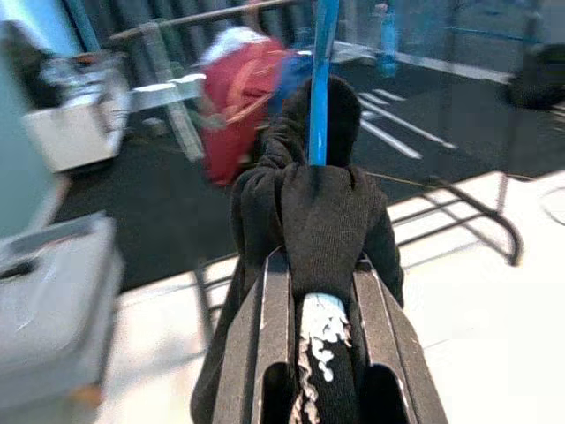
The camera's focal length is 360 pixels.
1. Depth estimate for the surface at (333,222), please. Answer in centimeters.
8.8
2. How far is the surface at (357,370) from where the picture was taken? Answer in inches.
2.6
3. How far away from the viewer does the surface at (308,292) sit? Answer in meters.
0.078
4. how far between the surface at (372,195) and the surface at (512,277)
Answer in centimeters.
119.0
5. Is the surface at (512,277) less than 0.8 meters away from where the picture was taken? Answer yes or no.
No.
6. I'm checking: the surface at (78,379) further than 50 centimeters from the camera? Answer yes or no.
Yes.
